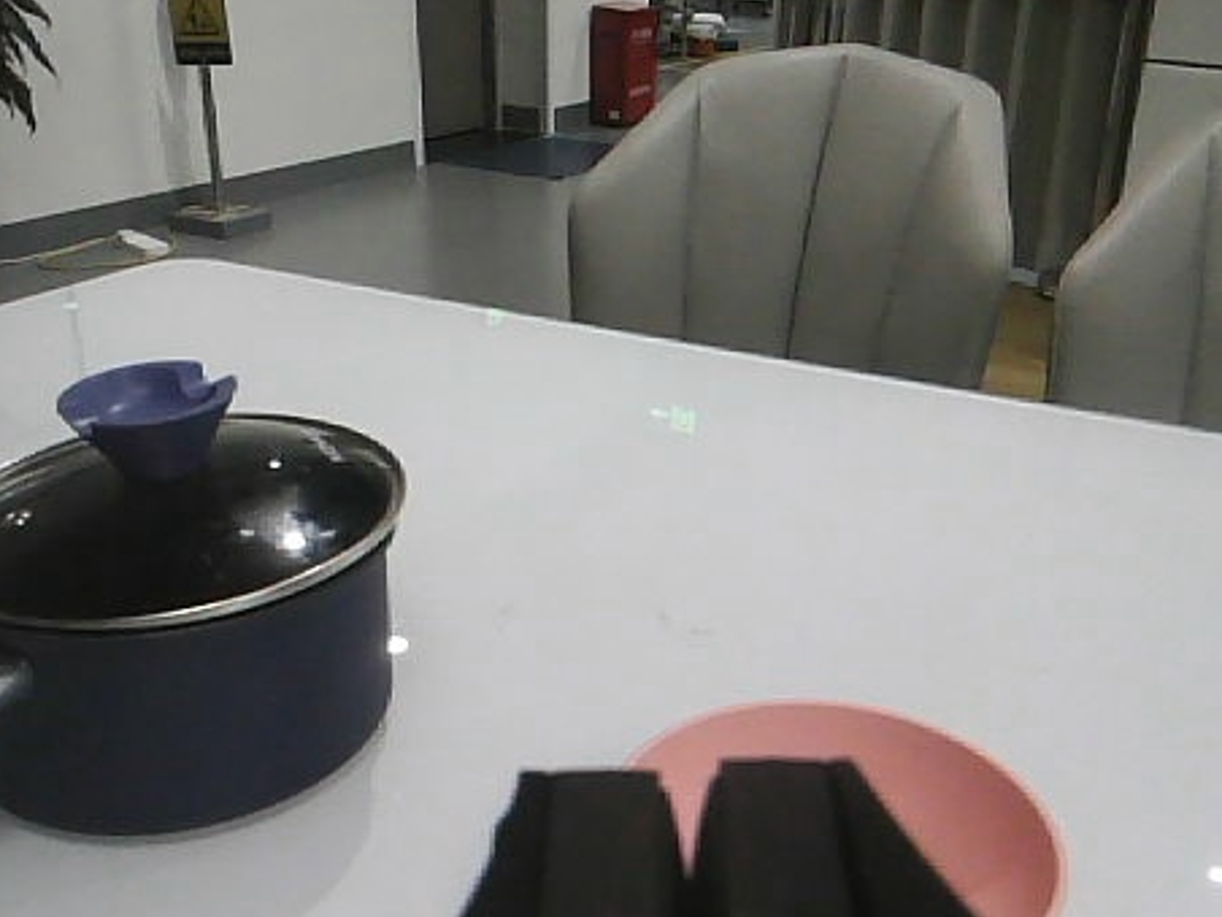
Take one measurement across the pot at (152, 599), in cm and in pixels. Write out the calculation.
Actual size ≈ 16.5 cm
Edge pixels: (43, 822), (209, 382)
Apparent size = √((209 − 43)² + (822 − 382)²) = 470 px
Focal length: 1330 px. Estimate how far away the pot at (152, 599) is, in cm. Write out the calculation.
Depth = focal length × actual size ÷ apparent size = 1330 × 16.5 ÷ 470 = 46.7 cm
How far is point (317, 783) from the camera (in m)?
0.496
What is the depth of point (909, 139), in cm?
136.4
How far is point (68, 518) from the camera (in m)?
0.474
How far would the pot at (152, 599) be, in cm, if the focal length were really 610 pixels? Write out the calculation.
Depth = focal length × actual size ÷ apparent size = 610 × 16.5 ÷ 470 = 21.4 cm
